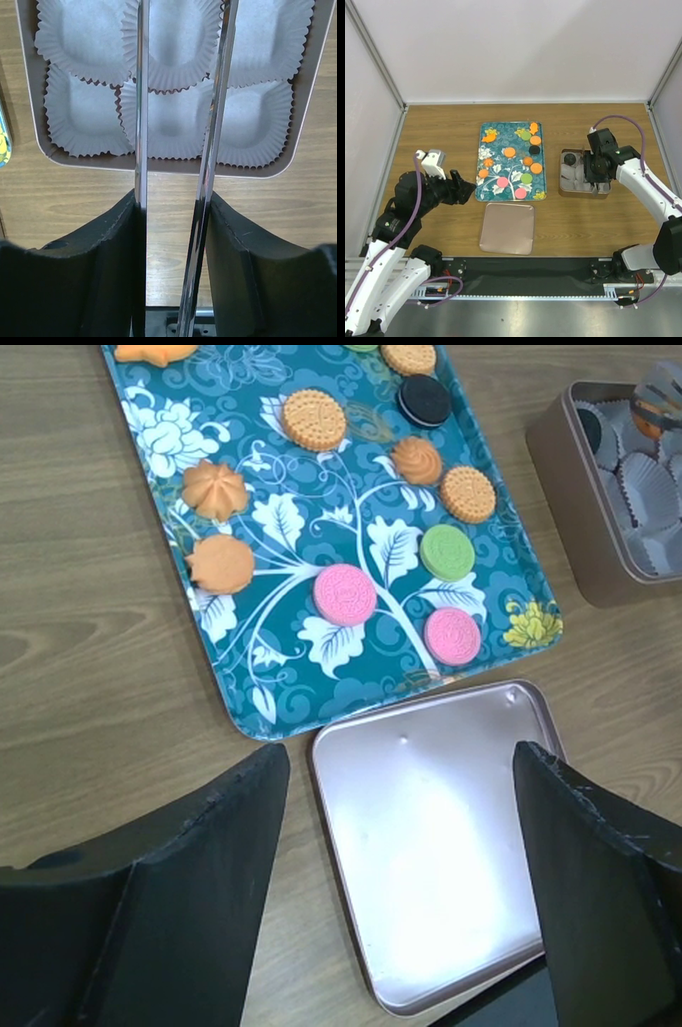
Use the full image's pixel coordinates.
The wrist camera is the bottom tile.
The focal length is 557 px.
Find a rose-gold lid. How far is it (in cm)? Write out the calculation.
Position in the image: (429, 858)
Edge pixels: (421, 699), (489, 985)
Apparent span = √((489 − 421)² + (985 − 699)²) = 294 px
Actual span ≈ 19.4 cm
Depth = focal length × actual span / apparent span = 557 × 19.4 / 294 = 36.8 cm
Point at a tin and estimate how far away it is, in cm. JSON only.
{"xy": [585, 544], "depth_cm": 45.9}
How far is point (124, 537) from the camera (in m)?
0.344
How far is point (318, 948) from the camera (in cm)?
32.8
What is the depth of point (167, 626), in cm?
34.1
